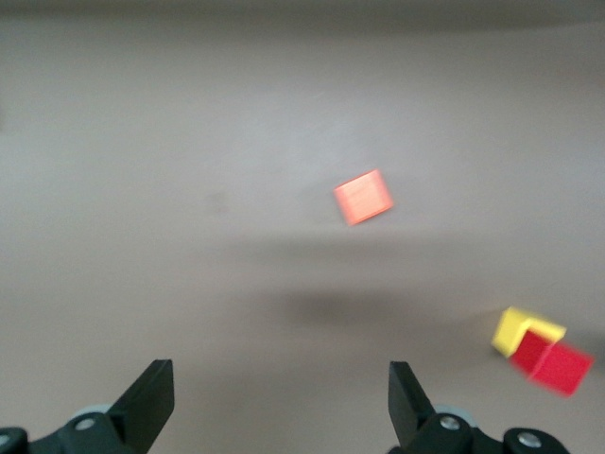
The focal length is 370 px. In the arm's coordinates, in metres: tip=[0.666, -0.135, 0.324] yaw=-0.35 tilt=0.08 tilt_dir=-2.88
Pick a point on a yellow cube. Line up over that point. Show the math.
Yellow cube: pixel (515, 321)
Where the gripper would land: (314, 243)
Gap right in the image: about 0.256 m
Gap up in the image: about -0.097 m
Image right, in the arm's axes = (cos(yaw), sin(yaw)) = (cos(-0.35), sin(-0.35)) = (0.939, -0.343)
Image up, in the arm's axes = (-sin(yaw), cos(yaw)) = (0.343, 0.939)
Move = gap right * image right + gap up * image up = 0.256 * (0.939, -0.343) + (-0.097) * (0.343, 0.939) = (0.207, -0.179) m
New position = tip + move = (0.666, -0.135) + (0.207, -0.179) = (0.873, -0.314) m
Length of the move = sqrt(0.207^2 + (-0.179)^2) = 0.274 m
Lined up before the move (within 0.02 m)? 0.274 >= 0.02, so no
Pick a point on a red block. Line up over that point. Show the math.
Red block: pixel (558, 366)
Where the gripper would land: (314, 243)
Gap right in the image: about 0.267 m
Gap up in the image: about -0.120 m
Image right, in the arm's axes = (cos(yaw), sin(yaw)) = (cos(-0.35), sin(-0.35)) = (0.939, -0.343)
Image up, in the arm's axes = (-sin(yaw), cos(yaw)) = (0.343, 0.939)
Move = gap right * image right + gap up * image up = 0.267 * (0.939, -0.343) + (-0.120) * (0.343, 0.939) = (0.210, -0.204) m
New position = tip + move = (0.666, -0.135) + (0.210, -0.204) = (0.876, -0.339) m
Length of the move = sqrt(0.210^2 + (-0.204)^2) = 0.293 m
Lined up before the move (within 0.02 m)? 0.293 >= 0.02, so no
